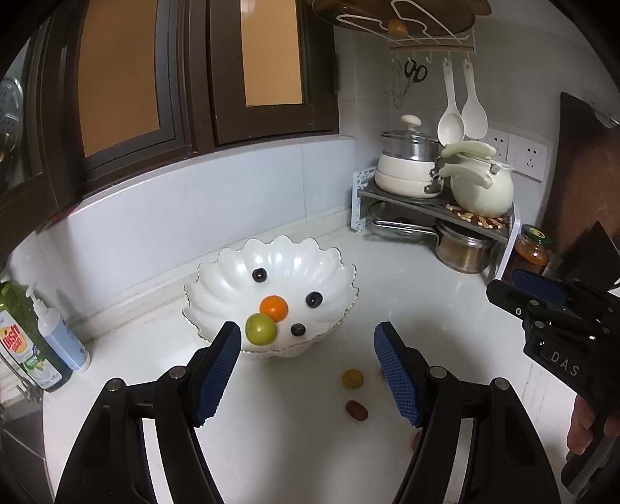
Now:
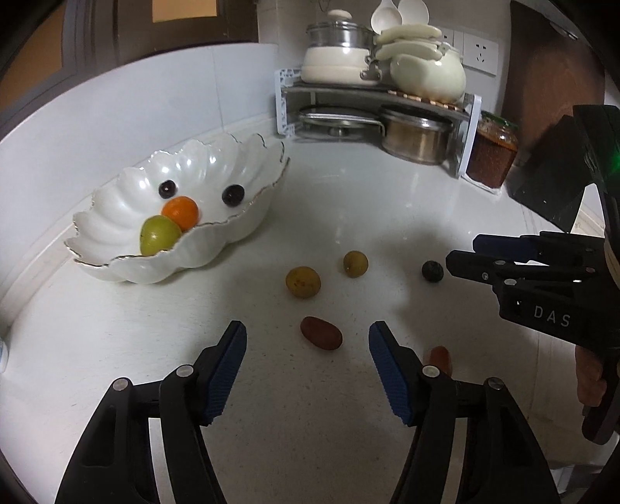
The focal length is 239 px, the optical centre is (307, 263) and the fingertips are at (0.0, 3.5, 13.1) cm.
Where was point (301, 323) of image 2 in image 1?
[346, 403]
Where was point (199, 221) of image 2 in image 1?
[287, 316]
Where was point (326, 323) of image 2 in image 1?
[361, 406]
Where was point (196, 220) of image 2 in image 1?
[286, 315]
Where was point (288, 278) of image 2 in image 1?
[344, 376]
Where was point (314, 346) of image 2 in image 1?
[351, 417]
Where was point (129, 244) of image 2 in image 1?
[229, 318]
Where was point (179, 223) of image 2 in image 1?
[274, 317]
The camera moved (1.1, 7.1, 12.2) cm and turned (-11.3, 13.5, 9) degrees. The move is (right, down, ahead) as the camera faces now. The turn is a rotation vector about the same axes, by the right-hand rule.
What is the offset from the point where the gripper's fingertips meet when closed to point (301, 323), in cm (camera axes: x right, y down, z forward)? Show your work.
Same point in image 1: (346, 403)
Lens distortion: too large to triangulate
Estimated depth ≈ 16.9 cm
Right of the camera = (x - centre x) · depth / focal length = (301 - 307) · 16.9 / 239 = -0.4 cm
Down from the camera = (y - centre y) · depth / focal length = (323 - 263) · 16.9 / 239 = 4.2 cm
Offset = (right, down, depth) - fingertips = (-0.4, 4.2, 16.9) - (0.0, 3.5, 13.1) = (-0.4, 0.7, 3.8) cm
Between the fingers? no
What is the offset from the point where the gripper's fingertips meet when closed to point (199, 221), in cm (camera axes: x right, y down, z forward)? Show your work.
Same point in image 1: (287, 316)
Lens distortion: too large to triangulate
Estimated depth ≈ 26.0 cm
Right of the camera ≈ -12.8 cm
Down from the camera ≈ -4.9 cm
Offset = (right, down, depth) - fingertips = (-12.8, -4.9, 26.0) - (0.0, 3.5, 13.1) = (-12.8, -8.4, 12.9) cm
Between the fingers? no
